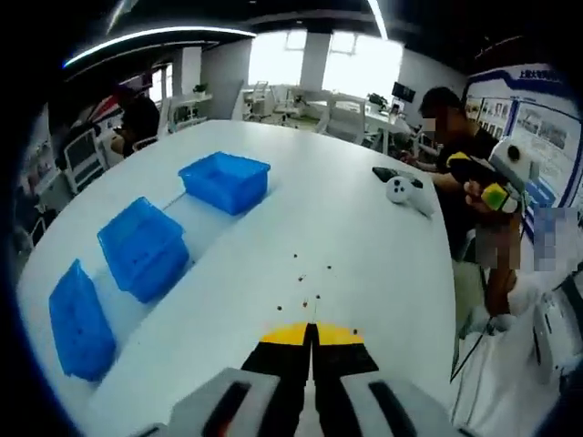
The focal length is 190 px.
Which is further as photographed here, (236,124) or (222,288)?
(236,124)

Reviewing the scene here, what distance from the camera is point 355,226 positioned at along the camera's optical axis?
0.340 meters

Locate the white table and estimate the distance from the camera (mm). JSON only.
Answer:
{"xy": [363, 236], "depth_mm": 325}

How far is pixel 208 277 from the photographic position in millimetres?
231

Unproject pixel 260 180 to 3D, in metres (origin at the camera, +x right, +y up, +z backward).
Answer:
(-0.086, 0.107, -0.346)

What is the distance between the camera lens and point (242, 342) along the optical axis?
7.12 inches

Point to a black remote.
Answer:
(389, 173)

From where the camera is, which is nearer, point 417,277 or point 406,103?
point 417,277

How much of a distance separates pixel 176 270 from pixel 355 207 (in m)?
0.343

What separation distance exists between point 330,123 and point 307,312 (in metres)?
2.091

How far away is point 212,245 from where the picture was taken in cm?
26.9

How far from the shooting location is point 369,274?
0.269 m

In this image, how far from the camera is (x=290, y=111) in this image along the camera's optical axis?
10.882 feet

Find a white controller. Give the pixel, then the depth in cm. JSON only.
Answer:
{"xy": [398, 188], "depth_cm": 41.0}

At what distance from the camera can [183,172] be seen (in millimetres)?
318

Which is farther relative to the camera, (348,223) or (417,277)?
(348,223)

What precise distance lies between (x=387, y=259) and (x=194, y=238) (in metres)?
0.315

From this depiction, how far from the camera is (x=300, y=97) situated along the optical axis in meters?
3.666

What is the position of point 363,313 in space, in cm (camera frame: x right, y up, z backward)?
(7.3, -9.7, -22.4)

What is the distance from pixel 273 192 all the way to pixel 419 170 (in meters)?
0.610
